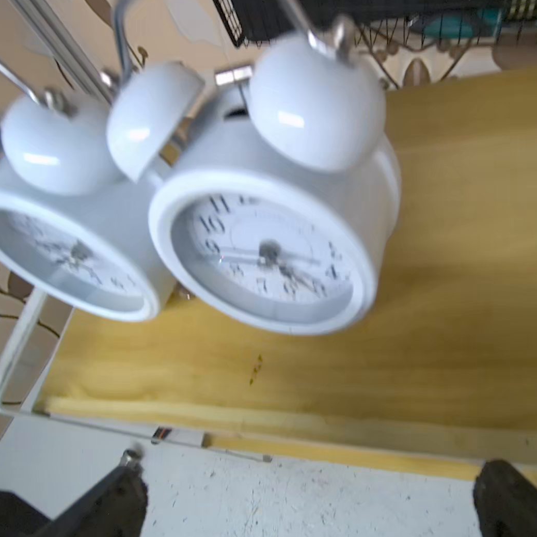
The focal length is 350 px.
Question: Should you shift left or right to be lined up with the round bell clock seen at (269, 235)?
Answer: Left, no doubt.

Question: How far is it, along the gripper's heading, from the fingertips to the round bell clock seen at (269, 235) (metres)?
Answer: 0.053 m or so.

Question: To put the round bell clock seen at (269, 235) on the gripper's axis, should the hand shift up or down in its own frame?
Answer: Go up.

